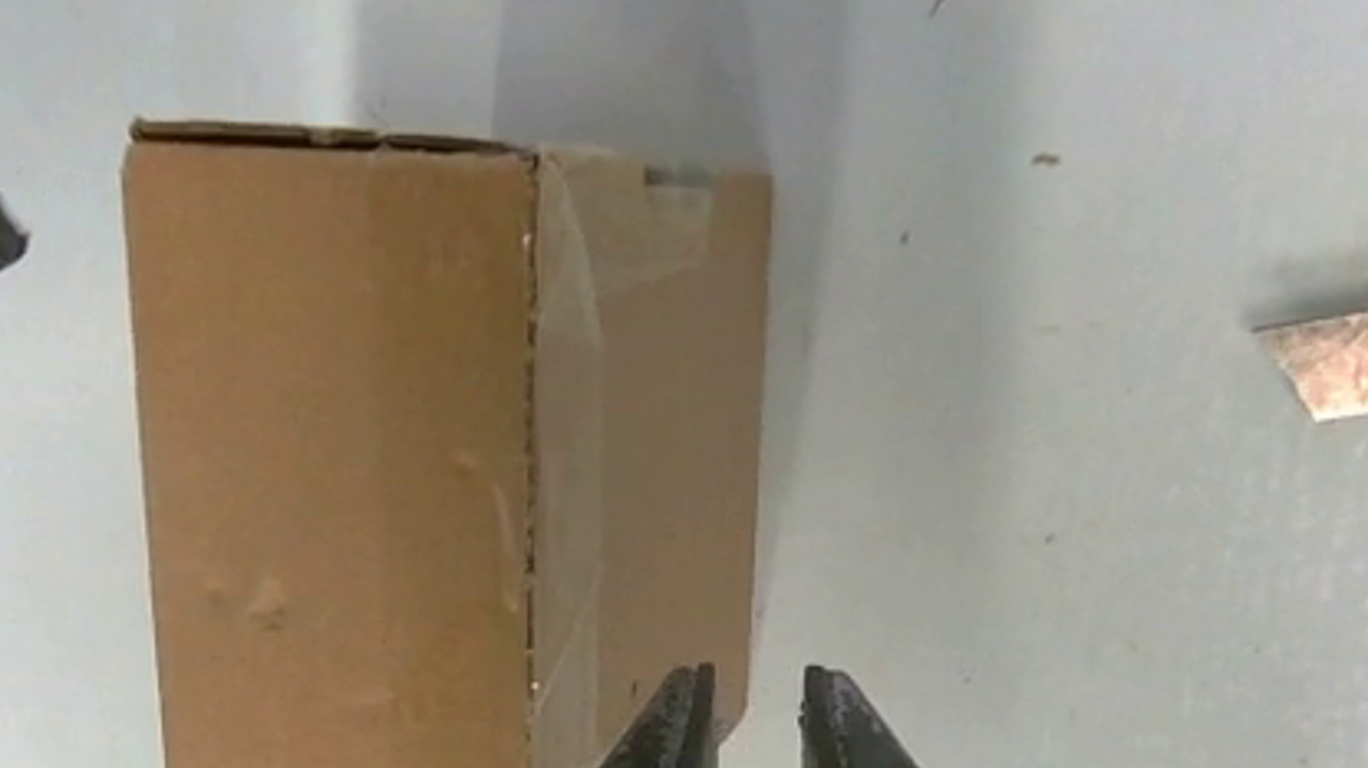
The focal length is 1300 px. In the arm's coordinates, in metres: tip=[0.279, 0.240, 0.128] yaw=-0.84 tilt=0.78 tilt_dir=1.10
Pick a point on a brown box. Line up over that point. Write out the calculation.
Brown box: at (449, 377)
Where the gripper would land: (954, 546)
Error right in the image ≈ -0.042 m
Error up in the image ≈ 0.036 m
Image right, in the arm's axes = (cos(yaw), sin(yaw)) = (cos(-0.84), sin(-0.84)) = (0.667, -0.745)
Image up, in the arm's axes = (-sin(yaw), cos(yaw)) = (0.745, 0.667)
Move = error right * image right + error up * image up = -0.042 * (0.667, -0.745) + 0.036 * (0.745, 0.667) = (-0.001, 0.055) m
Target = tip + move = (0.279, 0.240) + (-0.001, 0.055) = (0.278, 0.295) m
Length of the move = sqrt((-0.001)^2 + 0.055^2) = 0.055 m
Lined up to begin with (within 0.02 m)? 0.055 >= 0.02, so no
